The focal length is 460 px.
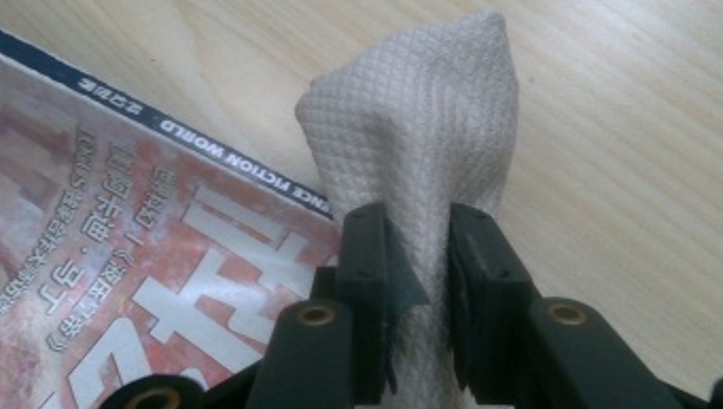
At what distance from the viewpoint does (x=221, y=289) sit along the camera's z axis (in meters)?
0.122

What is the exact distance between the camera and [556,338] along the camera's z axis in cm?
6.2

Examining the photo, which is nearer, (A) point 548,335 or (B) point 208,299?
(A) point 548,335

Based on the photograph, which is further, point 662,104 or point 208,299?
point 662,104

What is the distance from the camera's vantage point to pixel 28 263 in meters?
0.122

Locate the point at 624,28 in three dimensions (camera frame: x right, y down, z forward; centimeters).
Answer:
(10.1, -6.8, 17.4)

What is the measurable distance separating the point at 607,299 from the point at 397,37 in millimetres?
98

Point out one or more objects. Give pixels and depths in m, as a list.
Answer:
- white cloth [422,155]: 0.091 m

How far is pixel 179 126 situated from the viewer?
0.343 feet

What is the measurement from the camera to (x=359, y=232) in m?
0.086

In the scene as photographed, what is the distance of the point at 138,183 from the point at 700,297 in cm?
16.3

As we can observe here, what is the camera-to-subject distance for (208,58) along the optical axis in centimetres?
16.1

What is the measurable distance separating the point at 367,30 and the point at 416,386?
0.130m

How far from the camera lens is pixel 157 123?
102 millimetres

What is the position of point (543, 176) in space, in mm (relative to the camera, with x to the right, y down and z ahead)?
(59, -9, 148)

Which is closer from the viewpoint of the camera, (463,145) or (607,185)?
(463,145)

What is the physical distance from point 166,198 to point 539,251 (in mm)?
107

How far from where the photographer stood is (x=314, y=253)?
0.393 ft
